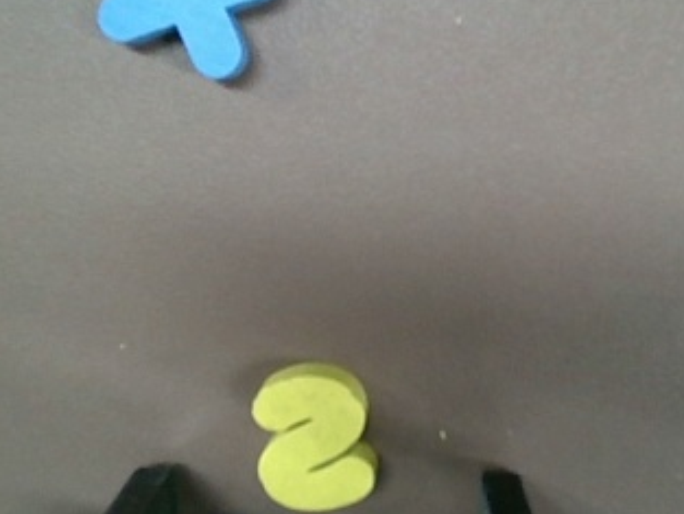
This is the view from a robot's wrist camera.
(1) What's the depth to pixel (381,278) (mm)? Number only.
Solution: 149
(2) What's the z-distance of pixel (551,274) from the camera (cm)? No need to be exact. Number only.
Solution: 15
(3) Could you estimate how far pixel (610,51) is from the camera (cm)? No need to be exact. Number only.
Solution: 14
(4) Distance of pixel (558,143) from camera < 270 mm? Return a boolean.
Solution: true
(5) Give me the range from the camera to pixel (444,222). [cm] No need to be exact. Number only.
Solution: 15
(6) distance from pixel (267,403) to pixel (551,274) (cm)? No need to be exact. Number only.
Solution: 5
